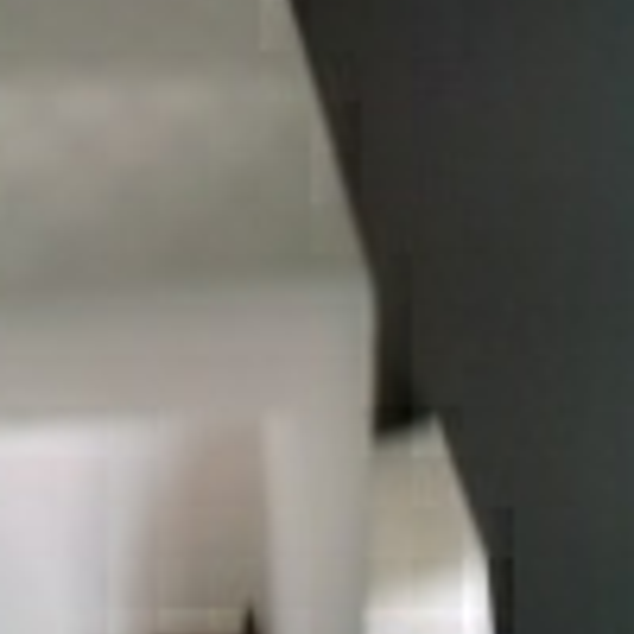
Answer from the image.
**If I'm looking through this camera, how far away is the surface at (516, 72)?**
I'd say 182 millimetres.

**From where this photo was taken, how far away is the surface at (592, 53)?**
It's 183 millimetres away.

**what is distance between the surface at (510, 41) and the surface at (516, 72)**
Somewhere around 4 millimetres.

**I'd like the distance from the camera to the surface at (630, 168).**
Estimated at 189 millimetres.

**How far into the scene is the surface at (459, 193), counting from the camera?**
The surface at (459, 193) sits about 185 millimetres away.

**Tell me the distance between the camera and the surface at (491, 15).**
Maybe 179 millimetres.

